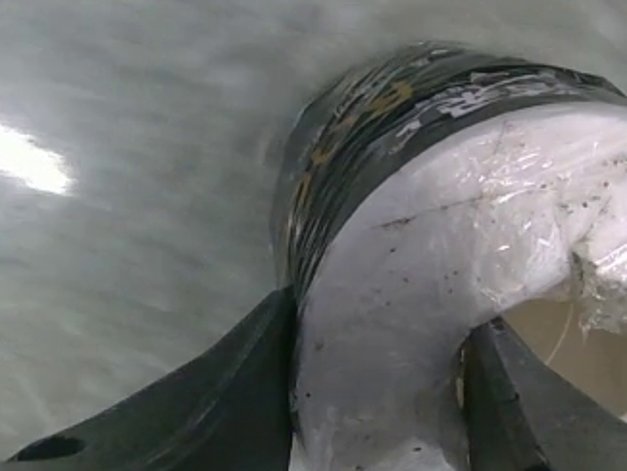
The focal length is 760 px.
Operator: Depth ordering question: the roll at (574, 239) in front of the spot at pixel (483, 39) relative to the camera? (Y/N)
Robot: Y
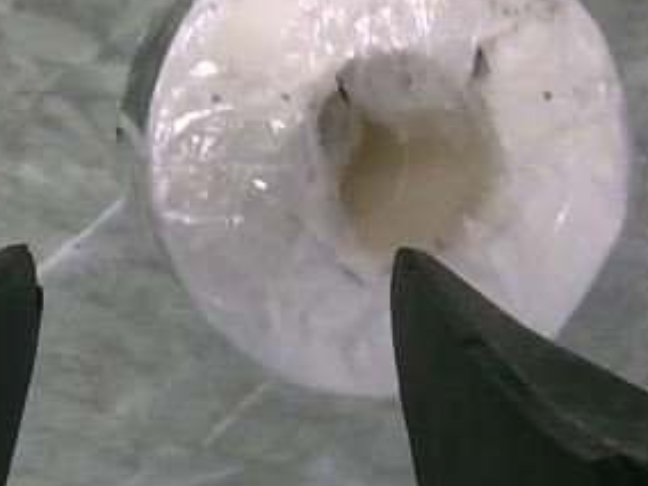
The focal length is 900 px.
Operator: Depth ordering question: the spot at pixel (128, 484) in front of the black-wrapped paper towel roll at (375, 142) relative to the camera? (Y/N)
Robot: N
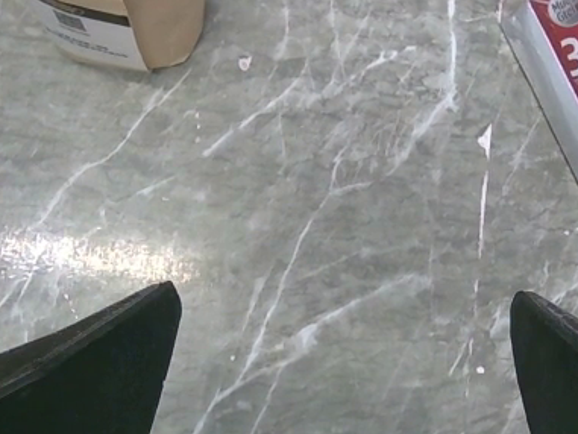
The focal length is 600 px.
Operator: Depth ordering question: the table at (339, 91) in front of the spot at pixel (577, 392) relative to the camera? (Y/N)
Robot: N
